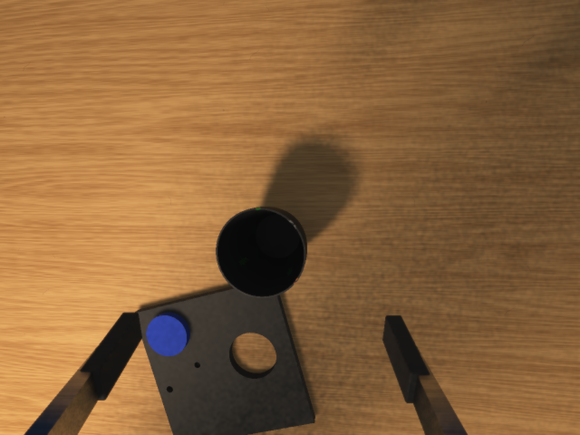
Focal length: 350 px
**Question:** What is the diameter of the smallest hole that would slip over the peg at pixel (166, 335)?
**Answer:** 4cm

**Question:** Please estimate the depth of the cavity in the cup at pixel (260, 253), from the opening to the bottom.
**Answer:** 8cm

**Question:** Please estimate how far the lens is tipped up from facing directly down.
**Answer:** 10 degrees

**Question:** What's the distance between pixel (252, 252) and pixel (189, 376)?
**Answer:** 16cm

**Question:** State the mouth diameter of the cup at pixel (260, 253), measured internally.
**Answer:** 7cm

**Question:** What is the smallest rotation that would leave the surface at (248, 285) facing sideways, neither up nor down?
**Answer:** 3 degrees

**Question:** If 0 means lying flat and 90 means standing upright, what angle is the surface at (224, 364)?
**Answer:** 0 degrees

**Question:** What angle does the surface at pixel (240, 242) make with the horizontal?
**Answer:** 80 degrees

